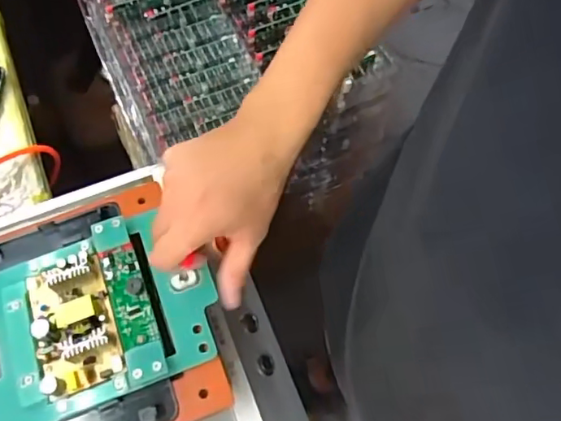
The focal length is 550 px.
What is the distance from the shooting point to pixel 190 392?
42.5 centimetres

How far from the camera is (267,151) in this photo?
15.97 inches

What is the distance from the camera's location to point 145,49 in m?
0.801

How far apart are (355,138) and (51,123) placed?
0.807 metres

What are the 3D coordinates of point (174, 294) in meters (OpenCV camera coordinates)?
(-0.085, 0.065, 0.441)

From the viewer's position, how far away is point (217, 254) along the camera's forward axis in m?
0.457

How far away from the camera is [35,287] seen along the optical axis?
0.443m

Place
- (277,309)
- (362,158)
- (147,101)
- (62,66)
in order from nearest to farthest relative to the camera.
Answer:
1. (147,101)
2. (362,158)
3. (277,309)
4. (62,66)

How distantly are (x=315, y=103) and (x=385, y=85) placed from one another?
0.406 m

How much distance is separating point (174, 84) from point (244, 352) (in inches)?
16.71

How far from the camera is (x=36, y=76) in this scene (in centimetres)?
136.1

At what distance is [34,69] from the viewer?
4.410 feet

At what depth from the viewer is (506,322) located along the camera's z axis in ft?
0.914

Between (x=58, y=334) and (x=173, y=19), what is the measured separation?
55.0 cm

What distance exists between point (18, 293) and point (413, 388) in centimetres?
30.7

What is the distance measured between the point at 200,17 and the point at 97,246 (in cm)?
51.2

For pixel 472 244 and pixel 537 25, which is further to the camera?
pixel 472 244

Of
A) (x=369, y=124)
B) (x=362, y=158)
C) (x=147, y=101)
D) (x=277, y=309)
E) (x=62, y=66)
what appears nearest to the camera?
(x=147, y=101)

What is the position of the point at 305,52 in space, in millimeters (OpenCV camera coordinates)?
(18, -120, 409)

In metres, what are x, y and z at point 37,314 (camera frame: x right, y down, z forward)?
(-0.194, 0.081, 0.435)

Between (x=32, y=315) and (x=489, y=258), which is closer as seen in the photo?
(x=489, y=258)

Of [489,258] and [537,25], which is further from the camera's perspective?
[489,258]

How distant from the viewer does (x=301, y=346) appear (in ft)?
4.430
